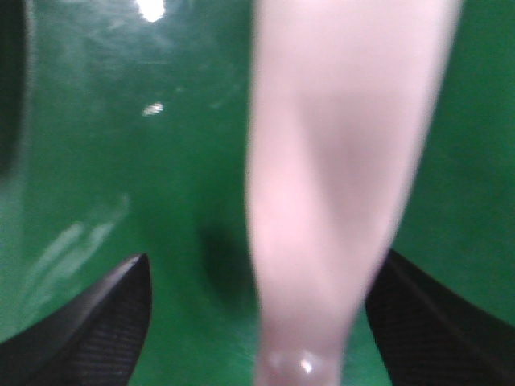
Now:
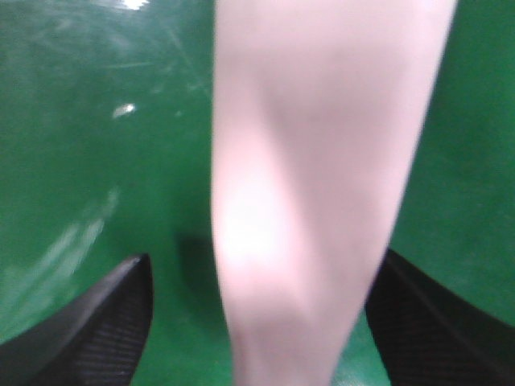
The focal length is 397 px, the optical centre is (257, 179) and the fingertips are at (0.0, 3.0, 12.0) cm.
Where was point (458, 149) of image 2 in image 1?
[461, 149]
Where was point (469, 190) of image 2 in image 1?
[471, 187]
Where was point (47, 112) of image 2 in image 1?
[97, 99]
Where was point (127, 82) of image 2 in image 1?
[167, 76]
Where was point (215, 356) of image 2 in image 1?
[232, 349]
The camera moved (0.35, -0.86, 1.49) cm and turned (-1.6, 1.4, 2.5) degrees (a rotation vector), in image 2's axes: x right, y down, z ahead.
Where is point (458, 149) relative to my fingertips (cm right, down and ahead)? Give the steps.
In image 1: (461, 149)
Lens distortion: small
Corrected for the turn = (461, 149) rotated by (1.6, -1.4, -2.5) degrees = (448, 130)
Parallax in y = 130 - 149 = -19 px
Pixels from centre = 130 - 179 = -49 px
Depth = (focal length * move down - pixels from centre * move ahead) / parallax = (397 * (-0.86) - (-49) * 1.49) / (-19) = (-341.42 - (-73.01)) / (-19) = -268.41 / (-19) = 14.1 cm
Right of the camera = (x - centre x) * depth / focal length = (458 - 257) * 14.1 / 397 = 7.1 cm
Down from the camera = (y - centre y) * depth / focal length = (149 - 179) * 14.1 / 397 = -1.1 cm
Offset = (right, down, depth) - fingertips = (7.1, -1.1, 14.1) - (0.0, 3.0, 12.0) = (7.1, -4.1, 2.1) cm
Between the fingers? no
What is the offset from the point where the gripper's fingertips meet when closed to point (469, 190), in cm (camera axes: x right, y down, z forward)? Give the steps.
In image 1: (471, 187)
Lens distortion: small
Corrected for the turn = (471, 187) rotated by (1.6, -1.4, -2.5) degrees = (459, 167)
Parallax in y = 167 - 190 = -23 px
Pixels from centre = 167 - 179 = -12 px
Depth = (focal length * move down - pixels from centre * move ahead) / parallax = (397 * (-0.86) - (-12) * 1.49) / (-23) = (-341.42 - (-17.88)) / (-23) = -323.54 / (-23) = 14.1 cm
Right of the camera = (x - centre x) * depth / focal length = (469 - 257) * 14.1 / 397 = 7.5 cm
Down from the camera = (y - centre y) * depth / focal length = (190 - 179) * 14.1 / 397 = 0.4 cm
Offset = (right, down, depth) - fingertips = (7.5, 0.4, 14.1) - (0.0, 3.0, 12.0) = (7.5, -2.6, 2.1) cm
Between the fingers? no
